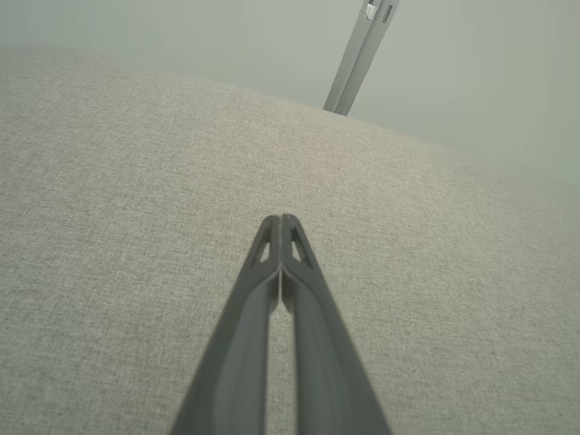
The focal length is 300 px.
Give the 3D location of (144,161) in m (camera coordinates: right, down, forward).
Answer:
(-0.112, -0.044, 0.217)

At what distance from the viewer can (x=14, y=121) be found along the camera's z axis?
8.24 inches

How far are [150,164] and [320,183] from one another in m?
0.142

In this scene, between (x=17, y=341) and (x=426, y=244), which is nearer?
(x=17, y=341)

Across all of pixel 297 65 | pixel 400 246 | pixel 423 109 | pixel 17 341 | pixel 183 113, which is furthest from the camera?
pixel 423 109

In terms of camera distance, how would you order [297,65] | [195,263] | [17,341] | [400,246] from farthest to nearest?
[297,65] → [400,246] → [195,263] → [17,341]

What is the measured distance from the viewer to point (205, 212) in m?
0.200

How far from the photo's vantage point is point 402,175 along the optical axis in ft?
1.048

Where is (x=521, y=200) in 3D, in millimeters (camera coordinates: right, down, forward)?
(287, -21, 372)

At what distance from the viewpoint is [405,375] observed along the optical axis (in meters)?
0.169

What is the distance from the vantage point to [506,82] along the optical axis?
27.72 inches

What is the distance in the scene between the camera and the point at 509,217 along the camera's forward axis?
327 millimetres

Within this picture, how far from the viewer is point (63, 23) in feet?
1.880

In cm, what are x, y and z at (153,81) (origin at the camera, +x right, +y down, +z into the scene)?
(-15.6, -15.6, 31.8)

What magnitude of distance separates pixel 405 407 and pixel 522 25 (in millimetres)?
821

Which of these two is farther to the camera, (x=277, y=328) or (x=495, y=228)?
(x=495, y=228)

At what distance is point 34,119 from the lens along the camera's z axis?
0.217 m

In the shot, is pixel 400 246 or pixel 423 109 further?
pixel 423 109

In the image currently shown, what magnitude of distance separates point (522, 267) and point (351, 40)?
57.0cm

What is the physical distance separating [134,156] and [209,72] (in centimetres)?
53.2

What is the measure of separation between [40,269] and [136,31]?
658mm

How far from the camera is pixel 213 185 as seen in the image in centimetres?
22.0

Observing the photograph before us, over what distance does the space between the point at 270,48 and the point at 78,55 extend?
1.357 ft
